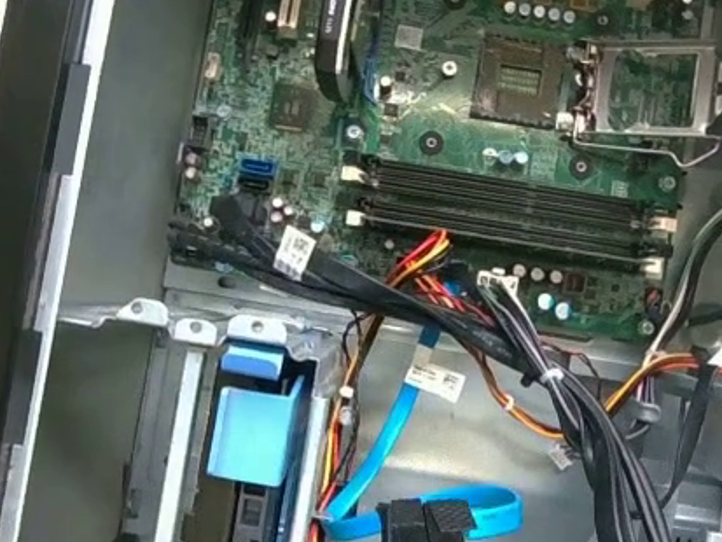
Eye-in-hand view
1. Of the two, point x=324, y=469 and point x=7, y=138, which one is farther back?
point x=324, y=469
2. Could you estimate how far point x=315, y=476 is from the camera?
8.5in
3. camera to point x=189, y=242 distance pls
12.0in
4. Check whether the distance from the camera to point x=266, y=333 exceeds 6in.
yes
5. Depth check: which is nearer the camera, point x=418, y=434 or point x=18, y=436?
point x=18, y=436
